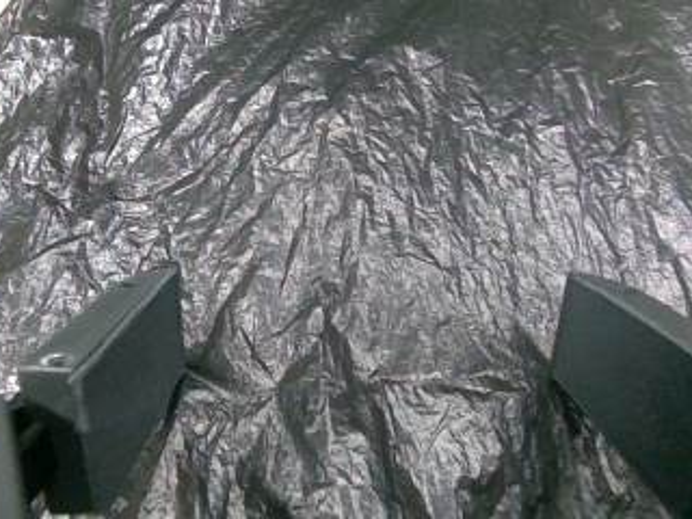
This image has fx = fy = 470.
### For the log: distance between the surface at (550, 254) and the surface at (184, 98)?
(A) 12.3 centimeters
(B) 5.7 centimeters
(A)

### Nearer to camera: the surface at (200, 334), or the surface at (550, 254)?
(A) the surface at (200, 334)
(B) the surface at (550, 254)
(A)

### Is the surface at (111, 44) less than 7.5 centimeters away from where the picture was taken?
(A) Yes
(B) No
(B)

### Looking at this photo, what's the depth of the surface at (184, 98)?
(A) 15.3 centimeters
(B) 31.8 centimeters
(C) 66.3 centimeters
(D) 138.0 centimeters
(A)

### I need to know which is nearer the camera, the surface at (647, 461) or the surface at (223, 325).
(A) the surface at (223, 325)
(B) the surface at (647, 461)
(B)

